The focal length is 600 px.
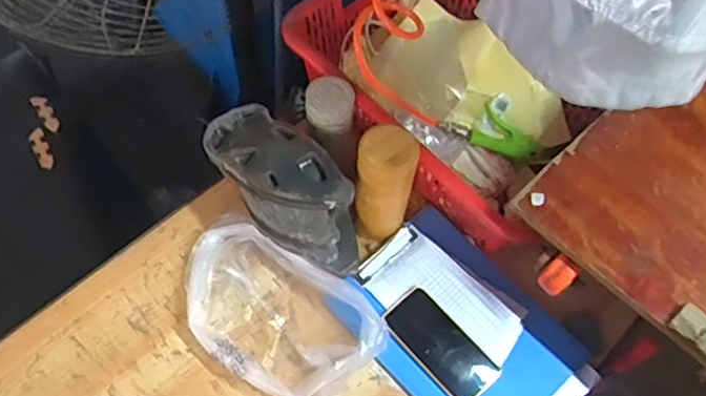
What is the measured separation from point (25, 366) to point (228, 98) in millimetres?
1178

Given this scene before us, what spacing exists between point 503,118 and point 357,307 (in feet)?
1.342

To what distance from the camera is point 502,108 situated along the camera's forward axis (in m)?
0.974

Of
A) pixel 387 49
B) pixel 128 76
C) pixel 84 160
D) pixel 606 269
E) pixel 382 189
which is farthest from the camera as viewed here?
pixel 128 76

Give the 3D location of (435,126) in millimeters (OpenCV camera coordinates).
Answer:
(126, -109, 923)

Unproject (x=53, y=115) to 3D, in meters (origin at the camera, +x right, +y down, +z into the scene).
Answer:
(-0.765, -0.211, 1.570)

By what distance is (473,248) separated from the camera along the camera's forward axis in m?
0.902

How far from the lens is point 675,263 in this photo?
68.3 cm

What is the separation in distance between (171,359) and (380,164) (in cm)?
39.1

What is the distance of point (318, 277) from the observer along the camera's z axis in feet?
2.736

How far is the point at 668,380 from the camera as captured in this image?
4.516ft

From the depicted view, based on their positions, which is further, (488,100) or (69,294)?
(488,100)

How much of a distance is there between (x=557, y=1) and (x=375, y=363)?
537 millimetres

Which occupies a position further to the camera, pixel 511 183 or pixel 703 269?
pixel 511 183

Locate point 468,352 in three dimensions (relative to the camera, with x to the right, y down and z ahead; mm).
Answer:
(159, 213, 823)

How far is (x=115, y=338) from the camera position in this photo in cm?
83.8

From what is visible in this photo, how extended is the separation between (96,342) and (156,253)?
14.9cm

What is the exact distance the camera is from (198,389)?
80.9 cm

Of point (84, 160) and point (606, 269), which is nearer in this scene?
point (606, 269)

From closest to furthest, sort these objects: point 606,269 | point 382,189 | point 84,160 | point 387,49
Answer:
1. point 606,269
2. point 382,189
3. point 387,49
4. point 84,160

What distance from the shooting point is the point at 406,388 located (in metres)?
0.813

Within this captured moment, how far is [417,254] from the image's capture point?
35.31 inches

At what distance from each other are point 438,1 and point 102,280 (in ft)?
2.295
